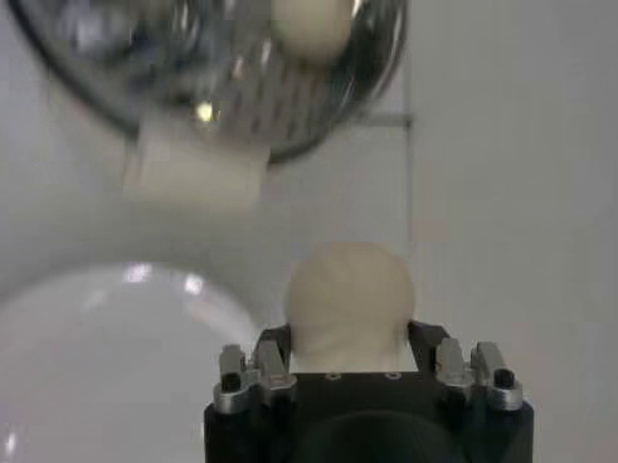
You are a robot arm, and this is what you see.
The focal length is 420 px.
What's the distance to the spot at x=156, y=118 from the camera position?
269 millimetres

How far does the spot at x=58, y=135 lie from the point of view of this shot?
420 millimetres

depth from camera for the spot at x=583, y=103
410 millimetres

